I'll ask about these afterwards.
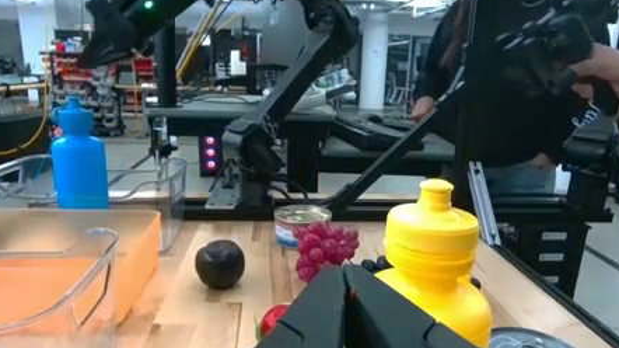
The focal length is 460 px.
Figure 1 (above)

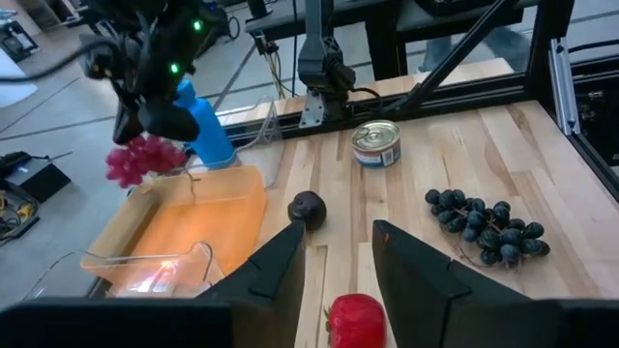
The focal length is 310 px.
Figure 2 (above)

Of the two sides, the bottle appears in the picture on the left.
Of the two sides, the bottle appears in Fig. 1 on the left.
